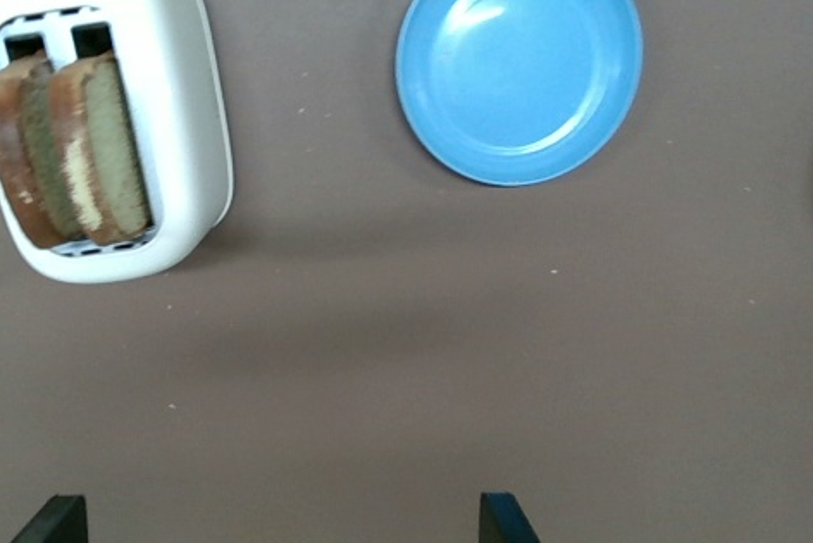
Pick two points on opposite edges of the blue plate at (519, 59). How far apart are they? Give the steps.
Actual size ≈ 19.8 cm
Opposite edges: (397, 59), (641, 59)
Size in pixels = 641 − 397 = 244 px
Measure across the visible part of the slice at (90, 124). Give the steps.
Actual size ≈ 10.0 cm
Opposite edges: (76, 61), (117, 239)
Size in pixels = √((117 − 76)² + (239 − 61)²) = 183 px
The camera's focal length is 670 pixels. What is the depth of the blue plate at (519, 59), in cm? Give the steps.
Depth = focal length × actual size / size in pixels = 670 × 19.8 / 244 = 54.4 cm
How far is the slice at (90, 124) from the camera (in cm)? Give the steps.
Depth = focal length × actual size / size in pixels = 670 × 10.0 / 183 = 36.6 cm
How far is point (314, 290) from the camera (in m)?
0.610
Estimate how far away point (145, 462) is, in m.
0.655
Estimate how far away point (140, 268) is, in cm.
43.8
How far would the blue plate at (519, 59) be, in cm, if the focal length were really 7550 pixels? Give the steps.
Depth = focal length × actual size / size in pixels = 7550 × 19.8 / 244 = 612.7 cm
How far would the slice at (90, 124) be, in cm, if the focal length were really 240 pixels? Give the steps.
Depth = focal length × actual size / size in pixels = 240 × 10.0 / 183 = 13.1 cm
